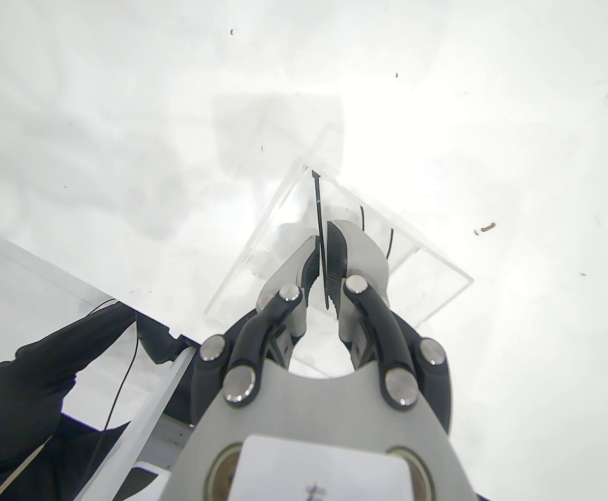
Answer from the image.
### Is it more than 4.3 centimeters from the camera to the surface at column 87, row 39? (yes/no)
yes

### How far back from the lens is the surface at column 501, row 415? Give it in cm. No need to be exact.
About 20 centimeters.

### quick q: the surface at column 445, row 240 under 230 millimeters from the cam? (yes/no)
yes

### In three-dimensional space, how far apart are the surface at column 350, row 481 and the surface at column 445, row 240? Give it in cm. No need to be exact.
About 12 centimeters.

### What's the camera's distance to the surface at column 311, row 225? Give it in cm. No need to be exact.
The camera is 13 centimeters from the surface at column 311, row 225.

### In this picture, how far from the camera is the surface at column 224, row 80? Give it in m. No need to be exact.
Maybe 0.10 meters.

